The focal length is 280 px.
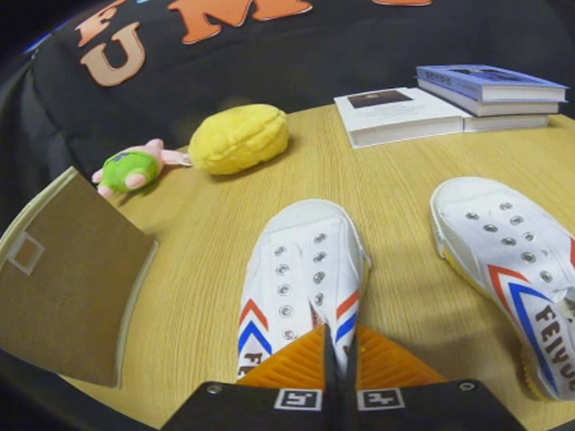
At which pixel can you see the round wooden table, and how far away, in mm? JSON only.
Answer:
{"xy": [401, 254], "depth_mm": 203}

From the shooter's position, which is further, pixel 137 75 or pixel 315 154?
pixel 137 75

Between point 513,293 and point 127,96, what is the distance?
0.975 meters

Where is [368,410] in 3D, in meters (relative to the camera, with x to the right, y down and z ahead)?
(0.019, 0.061, 0.056)

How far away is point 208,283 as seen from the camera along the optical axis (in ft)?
0.841

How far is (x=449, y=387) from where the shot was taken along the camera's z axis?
5.9 centimetres

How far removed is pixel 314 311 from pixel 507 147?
32.8 centimetres

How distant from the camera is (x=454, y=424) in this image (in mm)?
41

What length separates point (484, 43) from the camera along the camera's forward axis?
460 mm

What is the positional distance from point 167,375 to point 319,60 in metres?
0.739

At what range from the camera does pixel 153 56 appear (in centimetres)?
59.4

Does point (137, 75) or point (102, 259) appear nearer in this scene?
point (102, 259)

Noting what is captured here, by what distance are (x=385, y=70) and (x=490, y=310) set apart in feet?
2.239

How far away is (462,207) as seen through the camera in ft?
0.553

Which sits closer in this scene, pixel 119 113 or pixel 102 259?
pixel 102 259

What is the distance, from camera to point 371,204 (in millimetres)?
267

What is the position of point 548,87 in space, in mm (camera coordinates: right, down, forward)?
(350, -226, 221)

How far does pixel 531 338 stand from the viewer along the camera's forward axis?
0.267 ft
